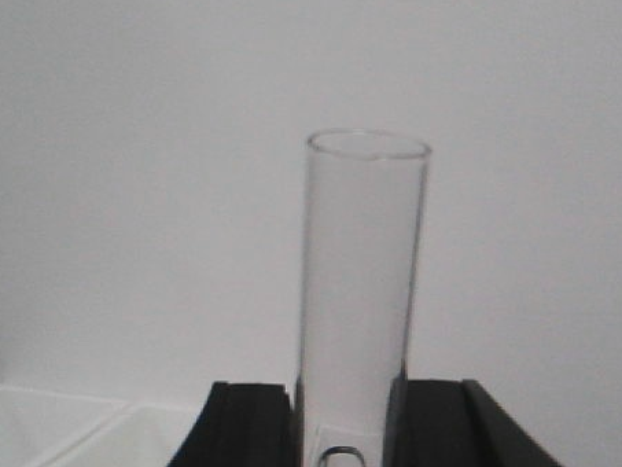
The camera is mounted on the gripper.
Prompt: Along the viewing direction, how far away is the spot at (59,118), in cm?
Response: 70.5

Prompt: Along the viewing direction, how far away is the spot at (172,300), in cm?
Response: 69.1

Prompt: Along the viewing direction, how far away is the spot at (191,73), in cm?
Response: 67.0

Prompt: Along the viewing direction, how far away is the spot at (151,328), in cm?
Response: 69.8

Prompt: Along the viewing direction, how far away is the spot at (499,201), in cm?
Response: 61.4

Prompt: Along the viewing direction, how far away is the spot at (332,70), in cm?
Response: 63.9

